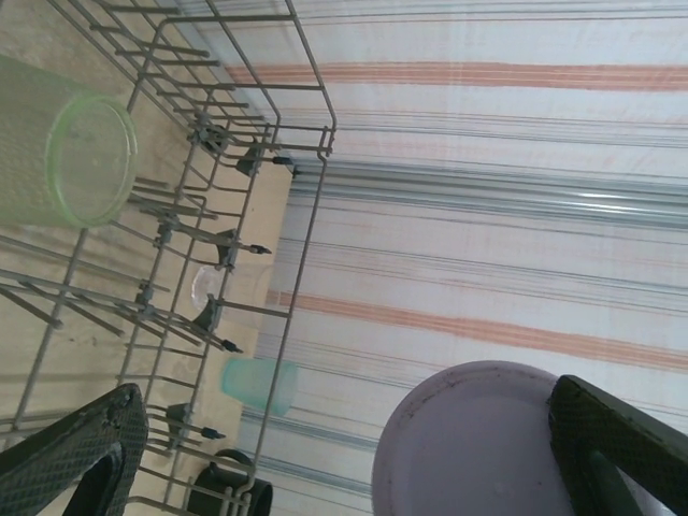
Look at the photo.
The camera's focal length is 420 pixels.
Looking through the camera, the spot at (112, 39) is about 359 mm away.
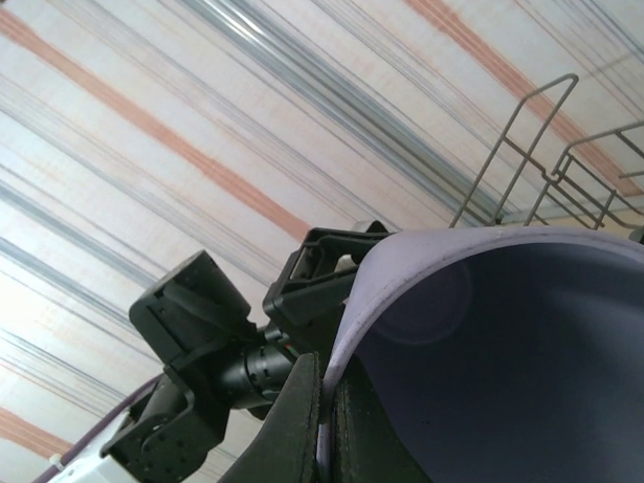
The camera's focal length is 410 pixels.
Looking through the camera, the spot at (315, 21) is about 662 mm away.
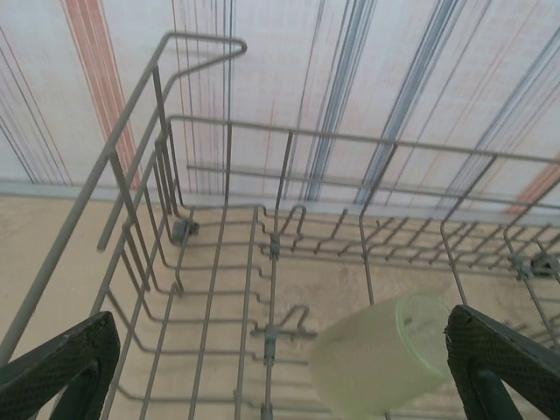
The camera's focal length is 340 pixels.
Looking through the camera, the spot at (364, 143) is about 454 mm away.
